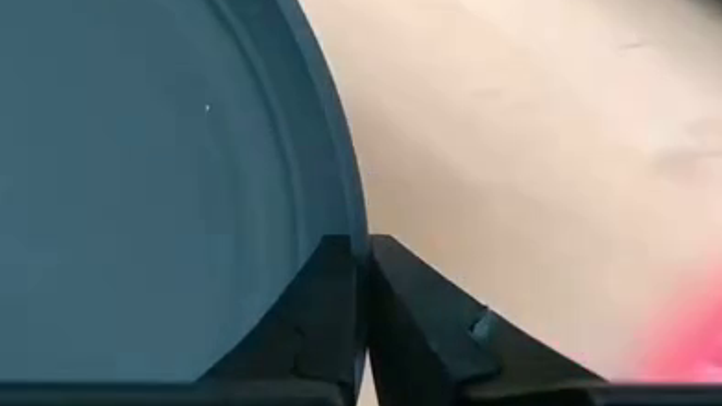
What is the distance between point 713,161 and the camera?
23.8 centimetres

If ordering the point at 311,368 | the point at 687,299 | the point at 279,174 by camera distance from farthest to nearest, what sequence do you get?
1. the point at 687,299
2. the point at 279,174
3. the point at 311,368

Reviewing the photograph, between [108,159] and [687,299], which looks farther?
[687,299]

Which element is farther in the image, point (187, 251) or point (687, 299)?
point (687, 299)

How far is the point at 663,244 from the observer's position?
0.241 meters

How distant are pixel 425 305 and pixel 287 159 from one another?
50 mm

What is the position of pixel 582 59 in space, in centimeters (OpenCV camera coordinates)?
(8.6, -5.6, 24.1)

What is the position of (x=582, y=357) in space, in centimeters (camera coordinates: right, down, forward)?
(8.4, 5.9, 24.5)

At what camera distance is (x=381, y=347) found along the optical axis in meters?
0.090

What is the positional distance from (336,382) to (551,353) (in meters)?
0.024

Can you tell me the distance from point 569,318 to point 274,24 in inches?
7.18

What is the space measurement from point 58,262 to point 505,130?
17.6 cm

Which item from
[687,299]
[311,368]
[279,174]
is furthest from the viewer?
[687,299]

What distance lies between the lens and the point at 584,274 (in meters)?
0.244

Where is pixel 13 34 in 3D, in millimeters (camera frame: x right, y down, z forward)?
(-74, -36, 118)

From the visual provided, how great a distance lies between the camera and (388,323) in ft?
0.280

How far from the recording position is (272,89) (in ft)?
0.377

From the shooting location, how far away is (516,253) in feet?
0.808

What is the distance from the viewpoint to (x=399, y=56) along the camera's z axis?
0.248 meters

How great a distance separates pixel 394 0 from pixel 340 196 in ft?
0.512

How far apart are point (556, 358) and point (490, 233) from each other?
0.598 ft

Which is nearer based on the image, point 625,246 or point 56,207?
point 56,207

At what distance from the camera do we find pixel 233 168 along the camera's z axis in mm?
120
